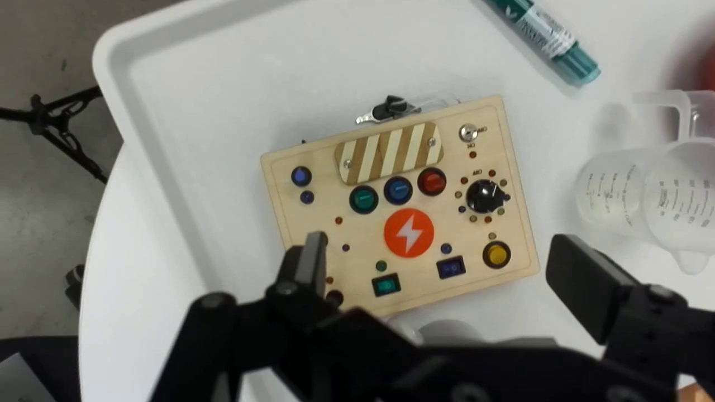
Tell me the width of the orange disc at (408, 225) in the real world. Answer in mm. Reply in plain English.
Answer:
Measured across, the orange disc at (408, 225) comes to 38 millimetres.
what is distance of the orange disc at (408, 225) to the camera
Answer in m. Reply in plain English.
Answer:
In camera coordinates, the orange disc at (408, 225) has a depth of 0.313 metres.
